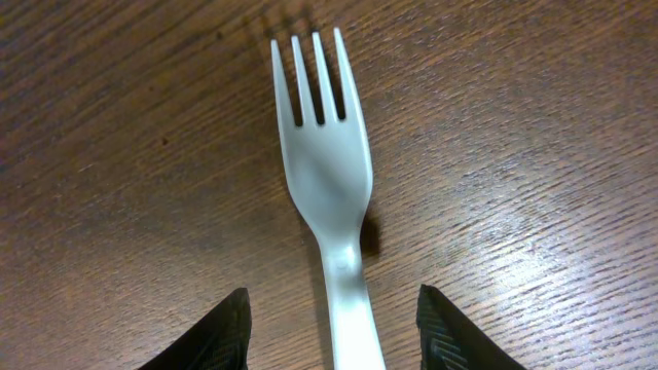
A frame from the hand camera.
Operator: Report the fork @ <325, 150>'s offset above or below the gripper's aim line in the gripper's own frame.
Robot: 0.039 m up
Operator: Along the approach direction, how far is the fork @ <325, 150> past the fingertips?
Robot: 0.023 m
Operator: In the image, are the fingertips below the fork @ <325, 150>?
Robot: yes
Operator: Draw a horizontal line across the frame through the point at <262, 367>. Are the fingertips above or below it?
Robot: above
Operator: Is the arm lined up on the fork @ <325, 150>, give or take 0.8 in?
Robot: no
